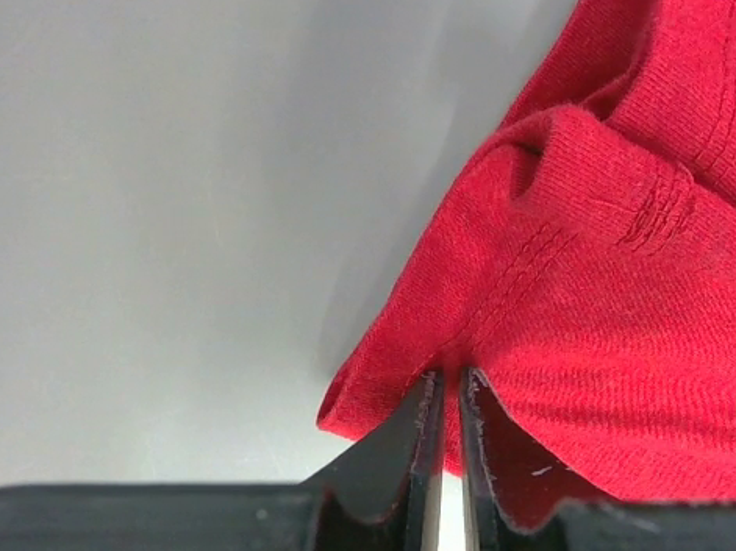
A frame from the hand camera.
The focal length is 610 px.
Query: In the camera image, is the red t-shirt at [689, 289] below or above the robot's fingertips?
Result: In the camera image, the red t-shirt at [689, 289] is above the robot's fingertips.
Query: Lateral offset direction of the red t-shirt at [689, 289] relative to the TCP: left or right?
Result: The answer is right.
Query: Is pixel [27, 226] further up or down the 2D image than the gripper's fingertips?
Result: Pixel [27, 226] is further up in the 2D image.
